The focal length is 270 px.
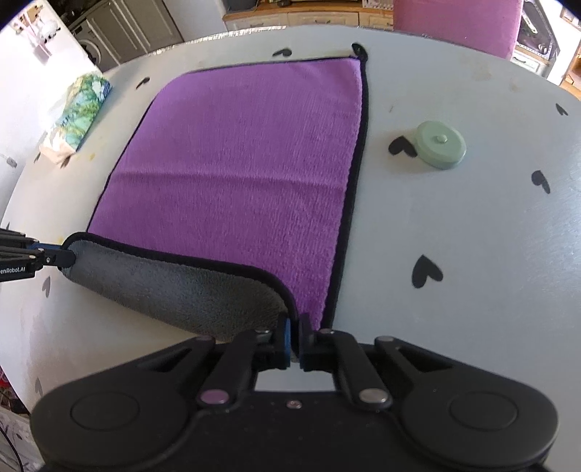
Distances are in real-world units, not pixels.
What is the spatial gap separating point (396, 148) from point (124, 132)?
0.35 meters

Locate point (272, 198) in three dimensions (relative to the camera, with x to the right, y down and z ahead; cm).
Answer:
(-2.0, -4.4, 21.7)

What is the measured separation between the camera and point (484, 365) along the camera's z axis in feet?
0.50

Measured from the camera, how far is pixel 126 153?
0.28m

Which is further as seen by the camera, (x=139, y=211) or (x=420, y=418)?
(x=139, y=211)

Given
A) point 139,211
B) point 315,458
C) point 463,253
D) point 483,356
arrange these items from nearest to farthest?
point 315,458
point 483,356
point 463,253
point 139,211

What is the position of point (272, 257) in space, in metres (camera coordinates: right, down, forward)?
(-0.018, 0.004, 0.201)

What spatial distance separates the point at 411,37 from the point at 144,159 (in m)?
0.40

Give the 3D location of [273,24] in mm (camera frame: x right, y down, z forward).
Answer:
(-163, -1602, 1397)

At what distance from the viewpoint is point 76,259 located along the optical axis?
21.4 cm

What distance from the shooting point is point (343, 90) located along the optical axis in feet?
0.80

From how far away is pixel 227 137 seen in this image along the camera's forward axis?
0.815 ft

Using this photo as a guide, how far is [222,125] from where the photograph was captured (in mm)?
256

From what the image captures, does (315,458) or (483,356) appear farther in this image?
(483,356)

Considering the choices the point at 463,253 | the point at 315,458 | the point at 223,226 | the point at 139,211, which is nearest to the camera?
the point at 315,458

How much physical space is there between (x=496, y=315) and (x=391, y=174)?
0.14m

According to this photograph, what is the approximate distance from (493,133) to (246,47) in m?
0.35

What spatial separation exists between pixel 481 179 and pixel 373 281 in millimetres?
141

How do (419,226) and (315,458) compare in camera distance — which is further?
(419,226)

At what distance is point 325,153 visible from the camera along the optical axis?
8.75 inches

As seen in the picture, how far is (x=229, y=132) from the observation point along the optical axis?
25.0 centimetres

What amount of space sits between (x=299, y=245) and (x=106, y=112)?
43.7 centimetres

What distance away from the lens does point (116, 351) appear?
0.664ft
